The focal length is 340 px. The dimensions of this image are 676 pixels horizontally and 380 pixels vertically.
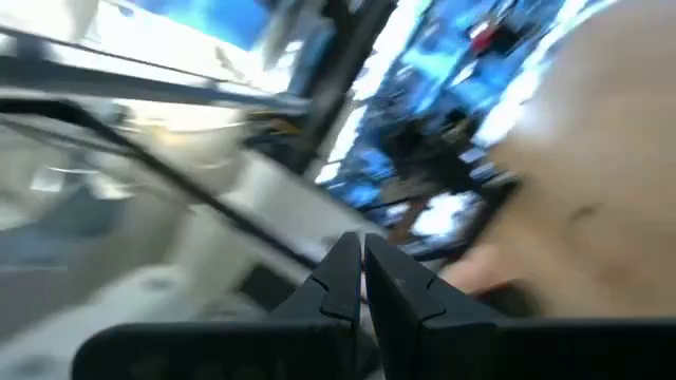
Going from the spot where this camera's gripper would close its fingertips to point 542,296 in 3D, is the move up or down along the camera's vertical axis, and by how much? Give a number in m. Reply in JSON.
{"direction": "down", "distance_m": 0.111}

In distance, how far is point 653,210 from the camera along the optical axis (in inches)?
13.09

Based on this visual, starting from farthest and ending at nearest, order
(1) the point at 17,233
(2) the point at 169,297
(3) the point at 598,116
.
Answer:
(2) the point at 169,297 > (1) the point at 17,233 > (3) the point at 598,116

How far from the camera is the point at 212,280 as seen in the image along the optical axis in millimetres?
3921

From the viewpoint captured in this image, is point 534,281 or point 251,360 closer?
point 251,360

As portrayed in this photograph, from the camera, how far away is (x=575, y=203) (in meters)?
0.458

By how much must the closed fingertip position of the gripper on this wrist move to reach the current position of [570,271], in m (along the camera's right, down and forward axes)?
(0.259, 0.076, 0.281)

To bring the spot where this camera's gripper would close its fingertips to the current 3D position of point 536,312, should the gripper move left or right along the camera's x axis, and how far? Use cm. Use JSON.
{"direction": "right", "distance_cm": 22.7}

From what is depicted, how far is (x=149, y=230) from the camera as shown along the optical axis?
3345 millimetres

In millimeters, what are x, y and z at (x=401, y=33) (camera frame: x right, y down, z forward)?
(661, -1585, 3456)

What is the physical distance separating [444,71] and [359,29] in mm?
965

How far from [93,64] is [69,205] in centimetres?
123.4

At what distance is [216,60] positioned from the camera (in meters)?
3.010

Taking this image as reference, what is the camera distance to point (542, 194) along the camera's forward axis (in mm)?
559

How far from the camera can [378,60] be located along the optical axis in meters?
3.572

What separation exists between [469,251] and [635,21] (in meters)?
0.510

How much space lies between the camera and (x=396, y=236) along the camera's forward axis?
1.910m

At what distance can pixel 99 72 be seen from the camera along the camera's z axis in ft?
6.565

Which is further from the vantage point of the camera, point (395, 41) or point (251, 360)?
point (395, 41)

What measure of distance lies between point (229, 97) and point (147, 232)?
5.114ft

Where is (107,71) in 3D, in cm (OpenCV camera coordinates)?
(-137.9, -71.2, 203.9)

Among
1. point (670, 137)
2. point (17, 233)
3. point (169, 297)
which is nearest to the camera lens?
point (670, 137)

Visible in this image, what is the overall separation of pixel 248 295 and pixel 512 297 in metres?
3.737

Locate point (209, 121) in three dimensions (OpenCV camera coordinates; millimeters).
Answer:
(-1283, -684, 3453)

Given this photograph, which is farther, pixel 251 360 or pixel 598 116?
pixel 598 116

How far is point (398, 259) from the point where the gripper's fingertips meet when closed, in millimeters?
25

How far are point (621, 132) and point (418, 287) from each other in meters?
0.534
